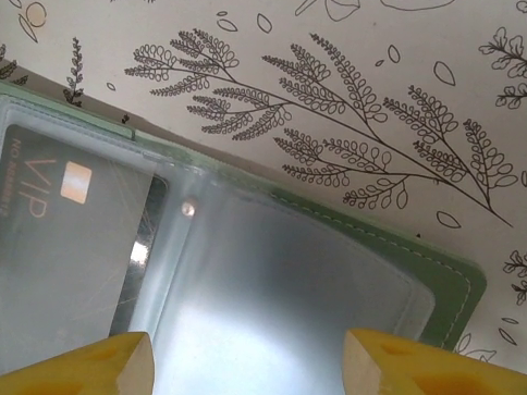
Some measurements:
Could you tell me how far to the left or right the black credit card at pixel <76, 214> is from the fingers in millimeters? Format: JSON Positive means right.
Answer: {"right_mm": -52}
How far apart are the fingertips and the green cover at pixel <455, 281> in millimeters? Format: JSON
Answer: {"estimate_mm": 58}
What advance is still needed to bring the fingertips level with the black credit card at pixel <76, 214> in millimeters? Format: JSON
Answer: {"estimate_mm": 46}
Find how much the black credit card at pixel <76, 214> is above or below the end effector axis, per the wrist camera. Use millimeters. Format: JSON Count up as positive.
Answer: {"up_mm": 9}
